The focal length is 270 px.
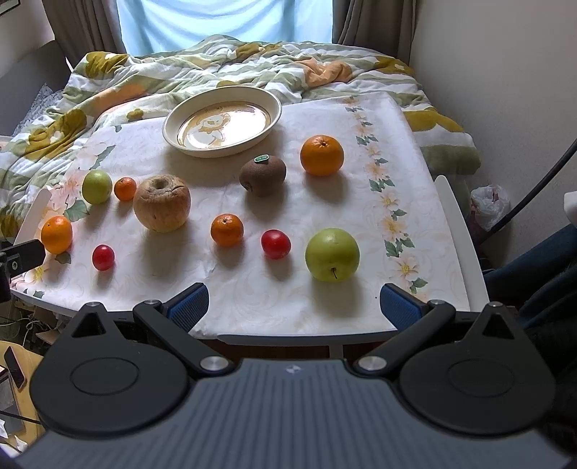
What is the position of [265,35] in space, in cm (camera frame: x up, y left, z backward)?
(109.1, 15.2, -129.8)

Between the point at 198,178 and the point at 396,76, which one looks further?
the point at 396,76

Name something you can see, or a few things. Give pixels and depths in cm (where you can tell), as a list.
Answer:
- cream plate [222,121]: 42.6 cm
- phone [14,366]
- kiwi [263,175]: 30.9 cm
- wall [505,90]: 55.3 cm
- big wrinkled apple [161,203]: 26.3 cm

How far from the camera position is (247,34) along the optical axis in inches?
50.51

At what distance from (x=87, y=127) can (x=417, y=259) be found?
116.2 centimetres

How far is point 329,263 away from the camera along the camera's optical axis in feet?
0.80

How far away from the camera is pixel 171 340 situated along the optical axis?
6.4 centimetres

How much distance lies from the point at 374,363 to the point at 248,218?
272mm

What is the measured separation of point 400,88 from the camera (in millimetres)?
834

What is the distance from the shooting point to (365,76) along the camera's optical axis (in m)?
0.90

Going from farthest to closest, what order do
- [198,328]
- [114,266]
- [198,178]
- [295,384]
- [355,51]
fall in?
[355,51]
[198,178]
[114,266]
[198,328]
[295,384]

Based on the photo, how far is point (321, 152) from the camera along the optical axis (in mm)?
323

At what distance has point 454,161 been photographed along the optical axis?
1.807ft

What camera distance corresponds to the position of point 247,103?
0.45 meters

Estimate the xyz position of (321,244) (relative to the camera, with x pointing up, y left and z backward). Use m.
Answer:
(-0.021, -0.028, -0.250)

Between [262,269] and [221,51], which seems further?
[221,51]

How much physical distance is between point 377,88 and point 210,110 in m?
0.66

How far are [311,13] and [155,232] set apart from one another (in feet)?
5.03
